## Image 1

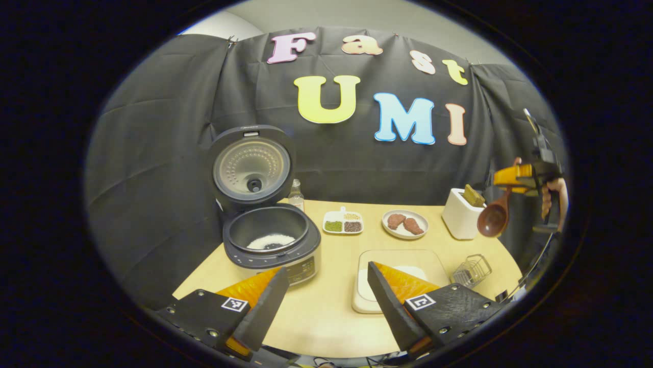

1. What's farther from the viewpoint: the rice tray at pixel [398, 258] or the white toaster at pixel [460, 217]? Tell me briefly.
The farther one is the white toaster.
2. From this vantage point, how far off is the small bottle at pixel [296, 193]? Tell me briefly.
That's 26.2 in.
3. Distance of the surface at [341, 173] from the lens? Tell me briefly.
About 35.4 in from the camera.
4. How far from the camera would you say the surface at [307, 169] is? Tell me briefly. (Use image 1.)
The depth is 35.6 in.
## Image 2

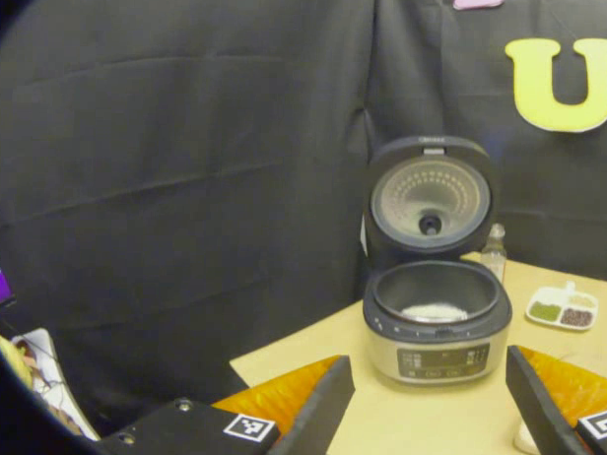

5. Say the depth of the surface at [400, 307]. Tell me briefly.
23.1 in from the camera.
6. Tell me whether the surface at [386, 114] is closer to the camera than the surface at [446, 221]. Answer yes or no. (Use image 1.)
No
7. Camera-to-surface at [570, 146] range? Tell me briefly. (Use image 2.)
Looks like 23.8 in.
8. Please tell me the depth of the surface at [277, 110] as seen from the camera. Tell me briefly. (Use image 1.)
30.7 in, roughly.
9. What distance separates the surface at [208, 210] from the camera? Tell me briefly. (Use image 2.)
Approximately 38.0 in.
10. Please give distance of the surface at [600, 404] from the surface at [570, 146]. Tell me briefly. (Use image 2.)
Roughly 35.3 in in a straight line.
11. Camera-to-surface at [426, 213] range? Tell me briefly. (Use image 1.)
The camera is 29.7 in from the surface at [426, 213].
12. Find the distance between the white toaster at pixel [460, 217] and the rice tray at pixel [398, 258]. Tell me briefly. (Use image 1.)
About 14.4 in.
